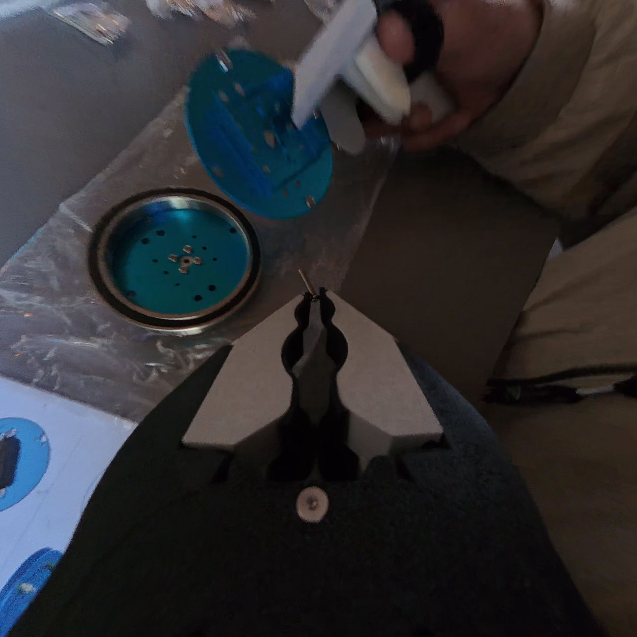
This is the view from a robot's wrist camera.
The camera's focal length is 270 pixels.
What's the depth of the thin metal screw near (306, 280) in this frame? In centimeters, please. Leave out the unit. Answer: 18.1
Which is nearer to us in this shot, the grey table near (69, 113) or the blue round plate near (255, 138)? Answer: blue round plate
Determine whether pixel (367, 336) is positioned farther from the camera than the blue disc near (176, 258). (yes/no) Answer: no
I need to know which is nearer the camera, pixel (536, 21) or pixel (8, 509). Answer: pixel (8, 509)
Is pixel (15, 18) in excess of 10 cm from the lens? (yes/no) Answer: yes
